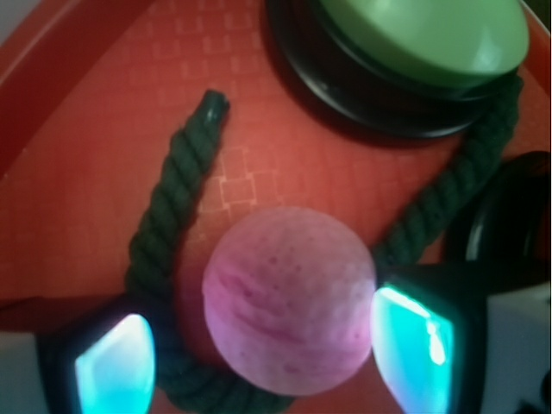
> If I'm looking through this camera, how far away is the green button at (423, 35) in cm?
Maybe 6.2cm.
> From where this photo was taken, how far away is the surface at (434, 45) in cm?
Depth: 6.2cm.
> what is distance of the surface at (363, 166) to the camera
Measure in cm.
Its depth is about 9.2cm.
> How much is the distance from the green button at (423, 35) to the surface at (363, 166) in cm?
Straight line: 4.0cm.
